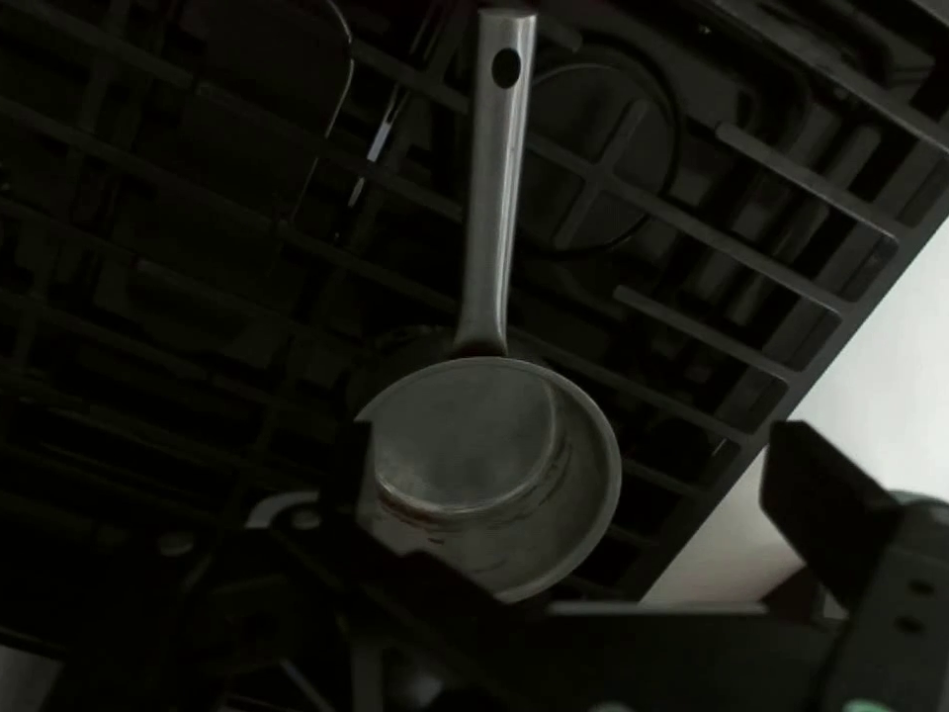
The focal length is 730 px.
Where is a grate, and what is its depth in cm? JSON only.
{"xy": [107, 342], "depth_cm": 43.5}
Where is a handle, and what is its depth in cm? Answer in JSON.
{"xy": [480, 327], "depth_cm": 34.6}
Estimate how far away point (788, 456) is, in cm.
14.9
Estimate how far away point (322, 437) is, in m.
0.48
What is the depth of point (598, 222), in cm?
41.9
